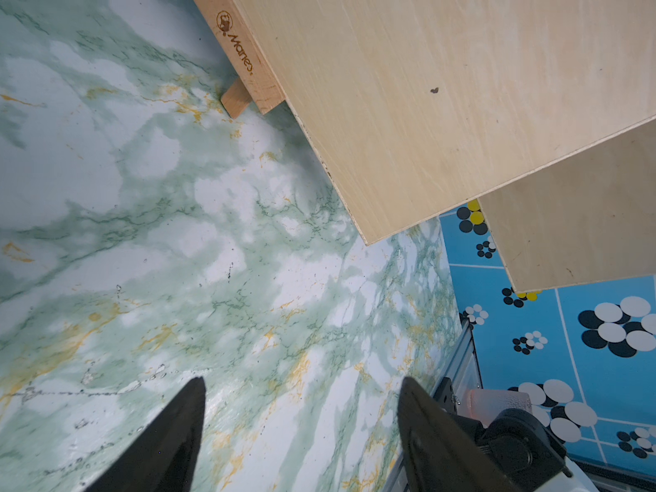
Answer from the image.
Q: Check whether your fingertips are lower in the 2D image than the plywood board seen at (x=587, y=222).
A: yes
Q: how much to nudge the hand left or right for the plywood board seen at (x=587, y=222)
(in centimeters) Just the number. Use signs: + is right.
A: 31.3
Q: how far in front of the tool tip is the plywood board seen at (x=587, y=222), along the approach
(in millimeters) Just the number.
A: 211
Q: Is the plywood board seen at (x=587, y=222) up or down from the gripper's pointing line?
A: down
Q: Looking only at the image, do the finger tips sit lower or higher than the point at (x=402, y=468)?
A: higher
